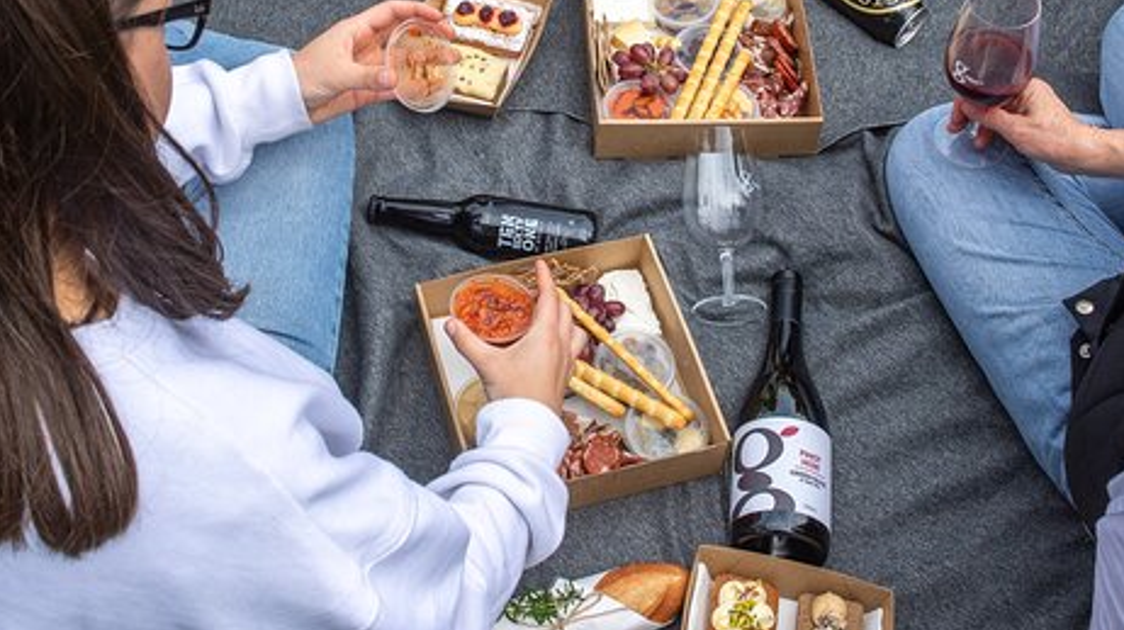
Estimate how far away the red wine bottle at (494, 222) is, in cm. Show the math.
Edge pixels: (364, 210), (596, 239)
Real size ≈ 37.3 cm
Size in the image = √((596 − 364)² + (239 − 210)²) = 234 px
Focal length ≈ 1320 px
Depth = focal length × real size / size in the image = 1320 × 37.3 / 234 = 210.4 cm
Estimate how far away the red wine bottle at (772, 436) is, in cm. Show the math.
Edge pixels: (781, 269), (781, 558)
Real size ≈ 39.1 cm
Size in the image = 558 − 269 = 289 px
Depth = focal length × real size / size in the image = 1320 × 39.1 / 289 = 178.6 cm
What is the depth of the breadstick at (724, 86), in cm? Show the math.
Edge pixels: (749, 50), (703, 120)
Real size ≈ 13.9 cm
Size in the image = √((749 − 703)² + (120 − 50)²) = 84 px
Depth = focal length × real size / size in the image = 1320 × 13.9 / 84 = 218.4 cm
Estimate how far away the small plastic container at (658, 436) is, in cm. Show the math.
Edge pixels: (623, 433), (708, 442)
Real size ≈ 12.1 cm
Size in the image = √((708 − 623)² + (442 − 433)²) = 85 px
Depth = focal length × real size / size in the image = 1320 × 12.1 / 85 = 187.9 cm
